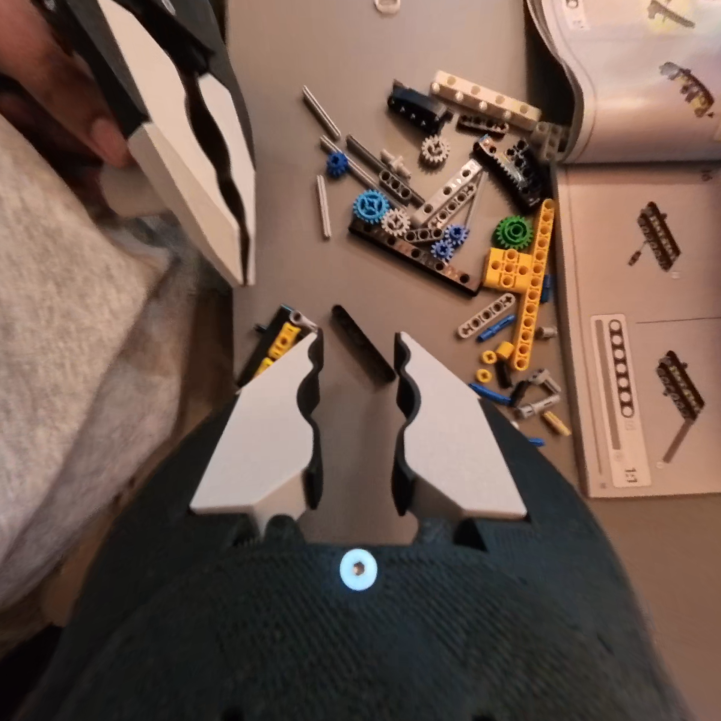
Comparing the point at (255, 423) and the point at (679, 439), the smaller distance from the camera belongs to the point at (255, 423).
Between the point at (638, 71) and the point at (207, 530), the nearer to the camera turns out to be the point at (207, 530).
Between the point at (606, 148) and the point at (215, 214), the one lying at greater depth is the point at (606, 148).
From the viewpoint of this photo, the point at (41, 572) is 16.5 centimeters away.
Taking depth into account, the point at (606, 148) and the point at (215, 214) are 20.6 centimeters apart.
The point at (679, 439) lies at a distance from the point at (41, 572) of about 35.8 centimeters.
